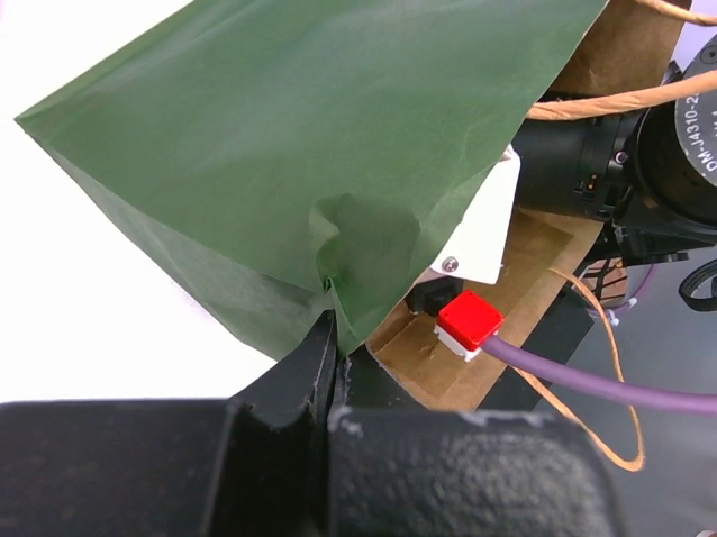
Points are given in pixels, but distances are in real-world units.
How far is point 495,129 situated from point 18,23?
365 millimetres

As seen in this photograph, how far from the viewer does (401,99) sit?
16.6cm

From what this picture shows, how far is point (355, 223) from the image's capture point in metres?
0.135

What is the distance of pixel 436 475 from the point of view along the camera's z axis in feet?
0.098

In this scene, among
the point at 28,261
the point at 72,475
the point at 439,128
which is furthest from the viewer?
the point at 28,261

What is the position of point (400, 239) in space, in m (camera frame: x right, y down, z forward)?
(0.012, -0.008, 0.126)

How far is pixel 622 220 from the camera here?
7.79 inches

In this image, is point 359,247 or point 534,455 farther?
point 359,247

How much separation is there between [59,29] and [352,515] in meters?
0.421

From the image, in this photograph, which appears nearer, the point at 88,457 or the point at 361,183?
the point at 88,457

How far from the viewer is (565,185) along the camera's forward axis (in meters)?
0.198

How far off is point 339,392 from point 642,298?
0.558 m

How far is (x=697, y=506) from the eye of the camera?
0.525 m

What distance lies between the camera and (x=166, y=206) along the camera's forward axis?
7.09 inches

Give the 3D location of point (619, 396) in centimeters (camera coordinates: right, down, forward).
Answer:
(9.0, 4.4, 15.0)

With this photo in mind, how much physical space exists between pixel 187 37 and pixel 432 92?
0.599 ft

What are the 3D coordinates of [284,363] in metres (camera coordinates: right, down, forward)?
(-0.016, 0.021, 0.098)

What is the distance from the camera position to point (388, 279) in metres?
0.123

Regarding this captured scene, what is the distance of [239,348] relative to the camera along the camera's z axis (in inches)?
13.76

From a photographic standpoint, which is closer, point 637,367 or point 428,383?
point 428,383

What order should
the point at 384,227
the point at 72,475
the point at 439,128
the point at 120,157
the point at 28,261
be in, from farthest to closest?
the point at 28,261
the point at 120,157
the point at 439,128
the point at 384,227
the point at 72,475

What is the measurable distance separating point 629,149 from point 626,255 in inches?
9.75

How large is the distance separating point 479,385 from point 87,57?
14.27 inches
